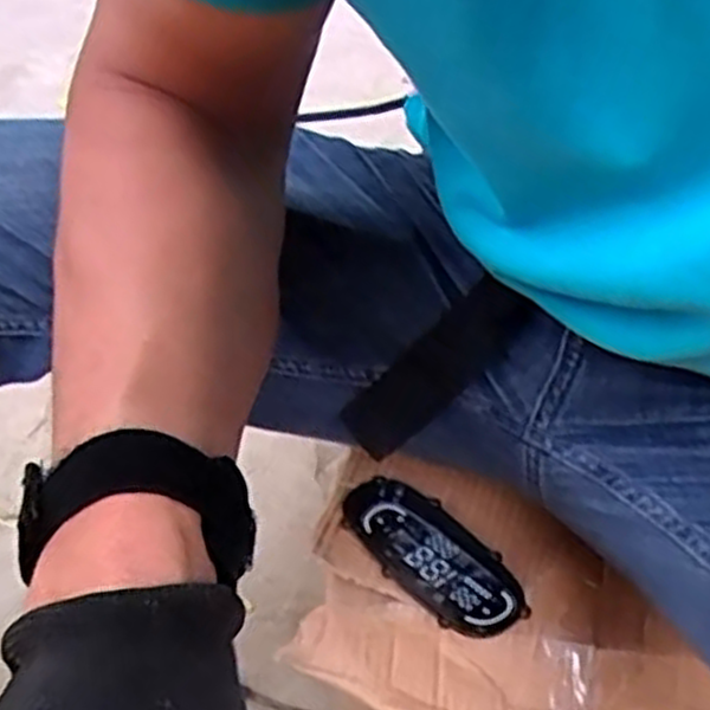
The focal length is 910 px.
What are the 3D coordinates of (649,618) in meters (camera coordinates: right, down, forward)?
(0.159, 0.142, 0.484)

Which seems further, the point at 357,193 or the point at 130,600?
the point at 357,193

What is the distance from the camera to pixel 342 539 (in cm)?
52.9

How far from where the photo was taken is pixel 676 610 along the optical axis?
385mm

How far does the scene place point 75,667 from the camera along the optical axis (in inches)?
8.04

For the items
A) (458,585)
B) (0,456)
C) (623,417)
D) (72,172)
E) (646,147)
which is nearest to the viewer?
(646,147)

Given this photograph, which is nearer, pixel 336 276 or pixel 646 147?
pixel 646 147

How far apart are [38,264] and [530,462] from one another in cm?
25.4

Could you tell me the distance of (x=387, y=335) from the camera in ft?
1.442

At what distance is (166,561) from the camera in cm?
22.9

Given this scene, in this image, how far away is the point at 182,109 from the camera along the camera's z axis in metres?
0.320

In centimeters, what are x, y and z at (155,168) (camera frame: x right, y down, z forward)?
(-6.7, -6.3, 30.9)

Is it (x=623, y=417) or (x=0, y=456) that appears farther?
(x=0, y=456)

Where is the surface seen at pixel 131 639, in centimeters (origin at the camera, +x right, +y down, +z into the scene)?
(-5.1, 6.6, 21.0)

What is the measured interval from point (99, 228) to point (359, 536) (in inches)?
11.04

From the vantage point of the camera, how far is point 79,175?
33.1cm

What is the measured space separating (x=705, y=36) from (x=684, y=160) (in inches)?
1.65

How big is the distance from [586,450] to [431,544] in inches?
6.24

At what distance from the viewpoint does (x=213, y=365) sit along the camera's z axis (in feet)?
0.967

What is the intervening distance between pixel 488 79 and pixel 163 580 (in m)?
0.161

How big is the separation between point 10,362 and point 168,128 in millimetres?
228

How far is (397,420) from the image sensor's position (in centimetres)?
44.8

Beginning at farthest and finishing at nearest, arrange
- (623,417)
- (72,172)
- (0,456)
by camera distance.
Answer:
(0,456)
(623,417)
(72,172)
